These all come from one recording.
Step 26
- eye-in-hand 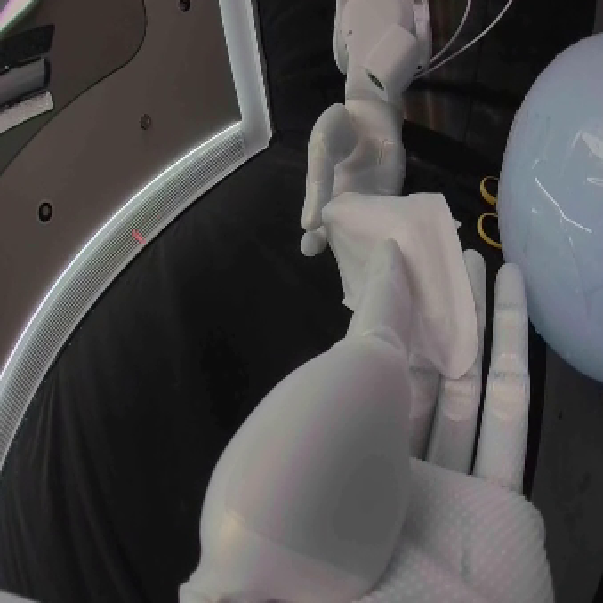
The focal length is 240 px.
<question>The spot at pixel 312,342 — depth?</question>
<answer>27.9in</answer>
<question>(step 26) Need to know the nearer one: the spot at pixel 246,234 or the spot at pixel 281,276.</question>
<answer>the spot at pixel 281,276</answer>
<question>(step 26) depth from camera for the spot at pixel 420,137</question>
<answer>38.7in</answer>
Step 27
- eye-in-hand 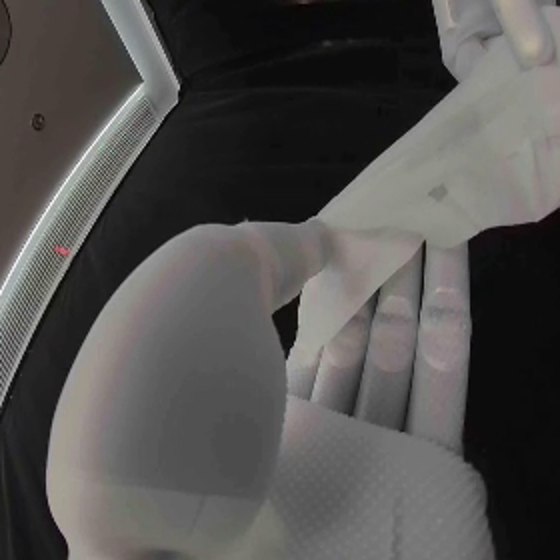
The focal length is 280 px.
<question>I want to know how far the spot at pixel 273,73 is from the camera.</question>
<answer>43.2in</answer>
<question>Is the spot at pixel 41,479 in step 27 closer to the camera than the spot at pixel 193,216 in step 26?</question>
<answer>yep</answer>
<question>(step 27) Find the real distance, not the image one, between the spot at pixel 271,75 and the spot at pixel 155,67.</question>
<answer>25.5in</answer>
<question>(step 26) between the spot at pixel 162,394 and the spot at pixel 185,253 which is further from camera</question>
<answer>the spot at pixel 185,253</answer>
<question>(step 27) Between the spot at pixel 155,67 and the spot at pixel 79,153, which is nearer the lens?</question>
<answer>the spot at pixel 79,153</answer>
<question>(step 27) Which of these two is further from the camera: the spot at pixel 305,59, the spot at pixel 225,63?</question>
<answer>the spot at pixel 225,63</answer>
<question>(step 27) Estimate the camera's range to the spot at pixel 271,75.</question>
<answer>43.3in</answer>
